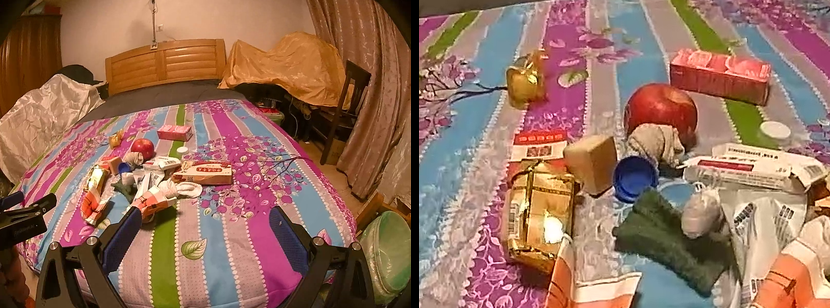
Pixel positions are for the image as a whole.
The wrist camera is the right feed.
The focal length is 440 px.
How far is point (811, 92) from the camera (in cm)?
51.6
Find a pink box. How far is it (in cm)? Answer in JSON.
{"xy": [722, 75], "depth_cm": 51.7}
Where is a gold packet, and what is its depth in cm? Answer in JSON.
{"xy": [540, 215], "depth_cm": 33.2}
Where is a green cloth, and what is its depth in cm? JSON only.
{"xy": [669, 240], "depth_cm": 33.1}
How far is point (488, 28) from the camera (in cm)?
78.1
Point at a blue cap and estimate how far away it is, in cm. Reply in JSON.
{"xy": [637, 177], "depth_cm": 39.0}
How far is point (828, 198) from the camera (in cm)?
33.2
